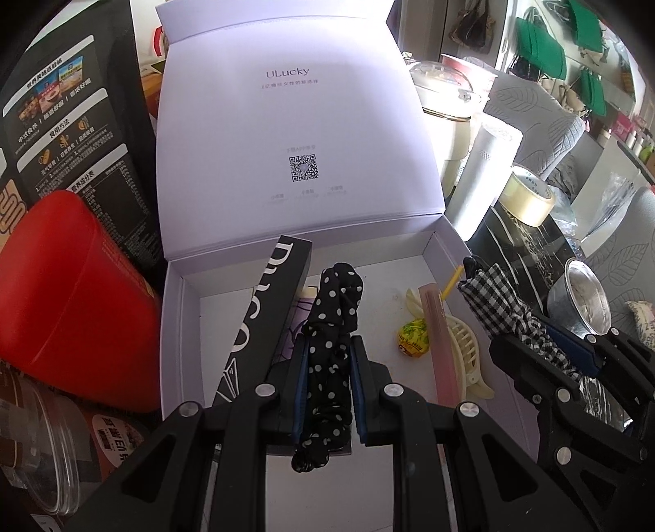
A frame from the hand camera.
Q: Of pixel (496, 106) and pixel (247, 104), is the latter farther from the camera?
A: No.
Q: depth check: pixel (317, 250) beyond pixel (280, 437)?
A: Yes.
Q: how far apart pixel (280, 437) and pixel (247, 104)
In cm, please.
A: 20.3
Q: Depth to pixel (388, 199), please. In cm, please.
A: 17.7
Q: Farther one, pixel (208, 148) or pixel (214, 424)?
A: pixel (208, 148)
